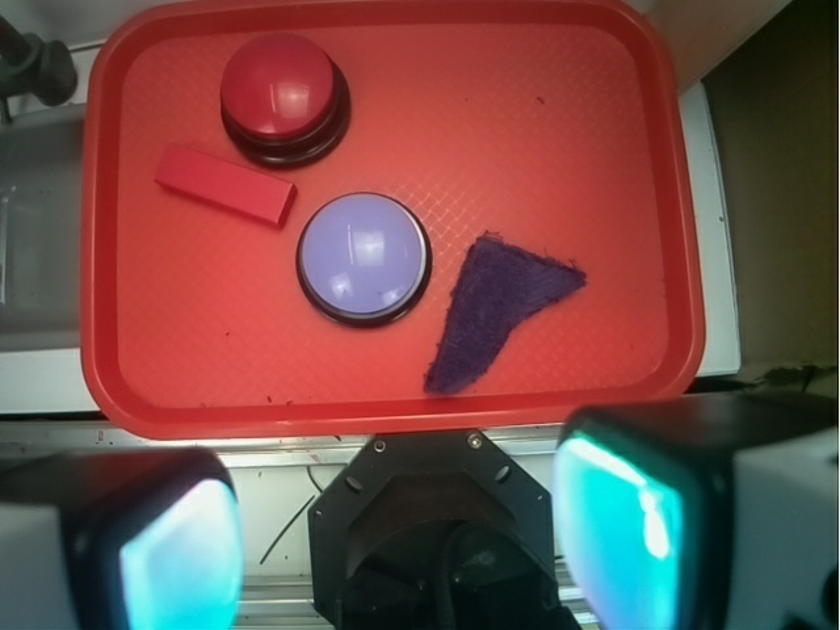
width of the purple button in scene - 77 mm
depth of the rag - 276 mm
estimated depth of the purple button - 254 mm
